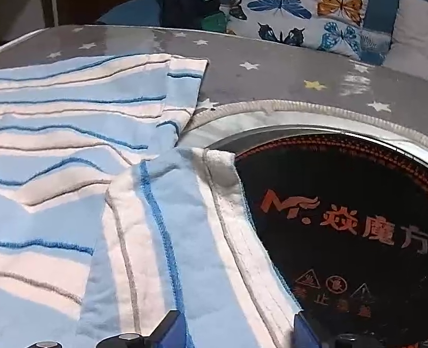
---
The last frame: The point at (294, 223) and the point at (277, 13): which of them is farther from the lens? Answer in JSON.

{"result": "point at (277, 13)"}

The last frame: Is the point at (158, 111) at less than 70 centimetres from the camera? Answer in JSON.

{"result": true}

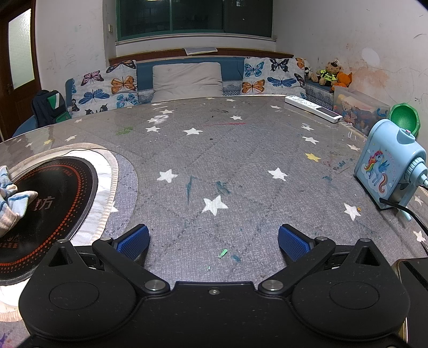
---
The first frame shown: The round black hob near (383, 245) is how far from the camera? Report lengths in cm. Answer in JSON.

{"result_cm": 22.3}

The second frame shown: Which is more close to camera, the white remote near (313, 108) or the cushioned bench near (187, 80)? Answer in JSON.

{"result": "white remote"}

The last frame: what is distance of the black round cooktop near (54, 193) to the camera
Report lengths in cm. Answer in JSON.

{"result_cm": 20.3}

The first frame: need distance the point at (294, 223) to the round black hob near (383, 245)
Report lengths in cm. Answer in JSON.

{"result_cm": 5.9}

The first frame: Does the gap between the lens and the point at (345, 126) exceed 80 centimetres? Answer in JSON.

{"result": false}

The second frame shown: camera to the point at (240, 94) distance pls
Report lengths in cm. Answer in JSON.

{"result_cm": 172.0}

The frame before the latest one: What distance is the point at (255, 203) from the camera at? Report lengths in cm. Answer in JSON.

{"result_cm": 25.5}

